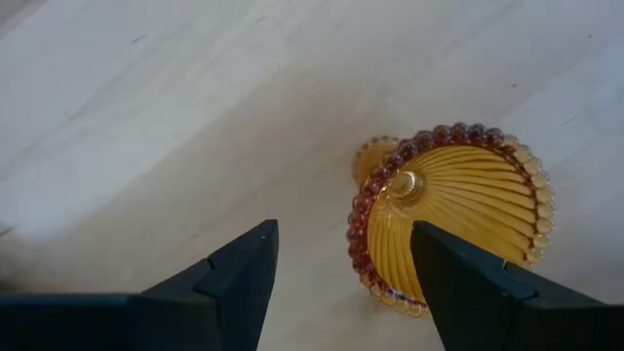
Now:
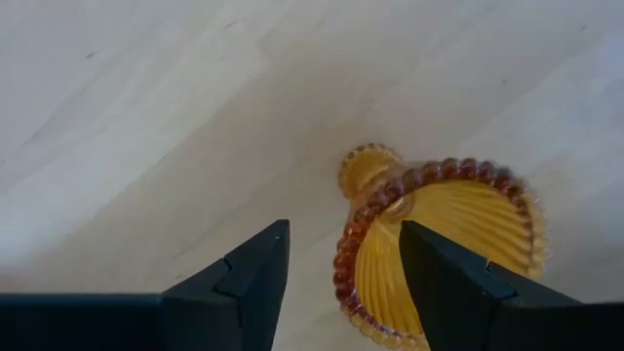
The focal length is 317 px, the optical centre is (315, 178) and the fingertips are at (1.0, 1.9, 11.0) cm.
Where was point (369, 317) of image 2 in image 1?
[388, 287]
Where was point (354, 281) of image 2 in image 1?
[369, 253]
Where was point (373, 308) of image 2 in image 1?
[393, 279]
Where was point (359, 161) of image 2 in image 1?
[372, 152]
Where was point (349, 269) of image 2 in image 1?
[361, 241]
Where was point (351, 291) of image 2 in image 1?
[367, 262]
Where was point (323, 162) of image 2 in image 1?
[337, 152]
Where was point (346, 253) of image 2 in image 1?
[356, 225]
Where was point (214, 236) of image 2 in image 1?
[226, 221]
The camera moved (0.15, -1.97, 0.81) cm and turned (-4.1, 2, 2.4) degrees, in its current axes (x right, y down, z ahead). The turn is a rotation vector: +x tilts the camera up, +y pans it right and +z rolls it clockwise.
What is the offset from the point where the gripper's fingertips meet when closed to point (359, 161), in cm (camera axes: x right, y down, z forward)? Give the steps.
In image 1: (372, 152)
Lens distortion: small
With the camera's turn undone = (372, 152) rotated by (4.1, -2, -2.4) degrees = (359, 127)
Disparity in y = 127 − 161 = -34 px
Pixels from centre = 127 − 178 = -51 px
Depth = (focal length × move down − pixels from centre × move ahead) / disparity = (317 × (-1.97) − (-51) × 0.81) / (-34) = (-624.49 − (-41.31)) / (-34) = -583.18 / (-34) = 17.2 cm
Right of the camera = (x − centre x) × depth / focal length = (359 − 315) × 17.2 / 317 = 2.4 cm
Down from the camera = (y − centre y) × depth / focal length = (161 − 178) × 17.2 / 317 = -0.9 cm
From the fingertips = (right, down, depth) − fingertips = (2.4, -0.9, 17.2) − (1.0, 1.9, 11.0) = (1.4, -2.8, 6.2) cm
If I closed now, would that point be between the fingertips? no
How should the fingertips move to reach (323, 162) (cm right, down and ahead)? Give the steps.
In image 1: (337, 152)
Lens distortion: small
With the camera's turn undone = (337, 152) rotated by (4.1, -2, -2.4) degrees = (324, 128)
Disparity in y = 128 − 162 = -34 px
Pixels from centre = 128 − 178 = -50 px
Depth = (focal length × move down − pixels from centre × move ahead) / disparity = (317 × (-1.97) − (-50) × 0.81) / (-34) = (-624.49 − (-40.5)) / (-34) = -583.99 / (-34) = 17.2 cm
Right of the camera = (x − centre x) × depth / focal length = (323 − 315) × 17.2 / 317 = 0.4 cm
Down from the camera = (y − centre y) × depth / focal length = (162 − 178) × 17.2 / 317 = -0.9 cm
From the fingertips = (right, down, depth) − fingertips = (0.4, -0.9, 17.2) − (1.0, 1.9, 11.0) = (-0.6, -2.8, 6.2) cm
If I closed now, would that point be between the fingertips? no
